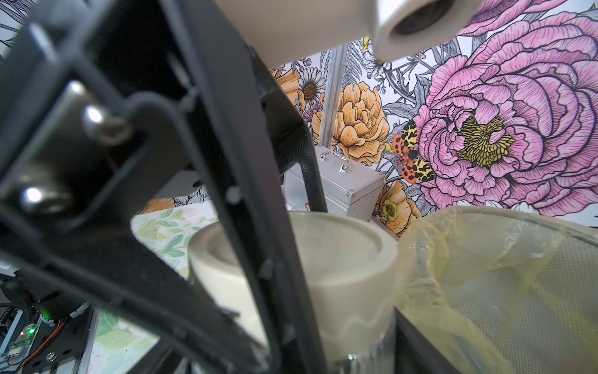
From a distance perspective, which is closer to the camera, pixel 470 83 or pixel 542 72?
pixel 542 72

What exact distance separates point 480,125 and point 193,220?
712 millimetres

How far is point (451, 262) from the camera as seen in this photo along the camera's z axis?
273mm

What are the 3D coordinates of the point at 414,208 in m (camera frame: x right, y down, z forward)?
(0.341, 0.035, 0.590)

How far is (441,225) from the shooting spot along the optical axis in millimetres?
234

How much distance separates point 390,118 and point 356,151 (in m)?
0.160

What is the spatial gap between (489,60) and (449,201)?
0.901 feet

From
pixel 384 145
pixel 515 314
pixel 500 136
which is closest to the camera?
pixel 515 314

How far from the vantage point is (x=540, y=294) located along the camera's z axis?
0.260 meters

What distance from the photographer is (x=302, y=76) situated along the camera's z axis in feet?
2.240

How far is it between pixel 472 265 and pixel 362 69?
0.575 metres

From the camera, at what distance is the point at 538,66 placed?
0.346 m

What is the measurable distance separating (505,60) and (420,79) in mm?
153

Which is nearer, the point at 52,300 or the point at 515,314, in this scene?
the point at 515,314

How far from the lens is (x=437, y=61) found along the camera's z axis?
467 millimetres

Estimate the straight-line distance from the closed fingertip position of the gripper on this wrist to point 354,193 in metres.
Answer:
0.447

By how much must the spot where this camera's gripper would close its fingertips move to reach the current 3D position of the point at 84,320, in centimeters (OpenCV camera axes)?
(-37.2, 15.6, 27.6)

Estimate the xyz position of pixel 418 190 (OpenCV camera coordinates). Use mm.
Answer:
(341, -13, 570)

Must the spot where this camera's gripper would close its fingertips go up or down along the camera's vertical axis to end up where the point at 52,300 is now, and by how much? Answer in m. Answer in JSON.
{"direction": "down", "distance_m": 0.098}

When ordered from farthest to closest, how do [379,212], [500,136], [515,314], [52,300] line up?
[379,212]
[500,136]
[52,300]
[515,314]

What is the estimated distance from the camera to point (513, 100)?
37.9 centimetres

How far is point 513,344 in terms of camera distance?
0.955 ft

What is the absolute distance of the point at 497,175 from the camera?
1.380 ft

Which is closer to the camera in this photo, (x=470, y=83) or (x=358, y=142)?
(x=470, y=83)

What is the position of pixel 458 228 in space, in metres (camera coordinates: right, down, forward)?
(0.199, 0.036, 0.252)

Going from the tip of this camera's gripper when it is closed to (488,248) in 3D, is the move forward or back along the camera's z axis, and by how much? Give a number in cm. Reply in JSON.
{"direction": "forward", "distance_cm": 16.3}

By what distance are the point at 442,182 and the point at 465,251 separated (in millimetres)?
312
